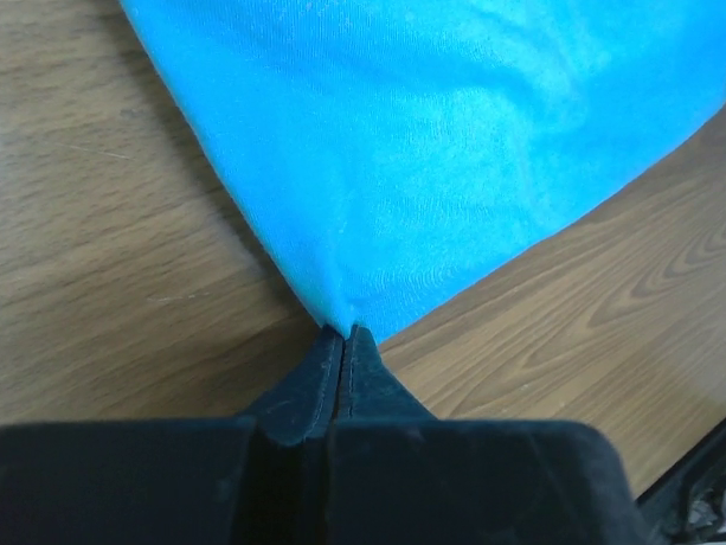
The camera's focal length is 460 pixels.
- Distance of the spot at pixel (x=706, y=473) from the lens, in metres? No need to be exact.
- 0.37 metres
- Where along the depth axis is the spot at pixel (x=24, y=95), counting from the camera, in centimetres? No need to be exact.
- 10 centimetres
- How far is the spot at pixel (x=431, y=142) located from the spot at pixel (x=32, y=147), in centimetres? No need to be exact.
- 11 centimetres
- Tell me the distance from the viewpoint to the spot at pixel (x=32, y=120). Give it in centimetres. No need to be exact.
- 10 centimetres
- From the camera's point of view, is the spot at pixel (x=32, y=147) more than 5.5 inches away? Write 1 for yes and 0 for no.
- 0
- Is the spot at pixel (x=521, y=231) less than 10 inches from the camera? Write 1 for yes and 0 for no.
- 1
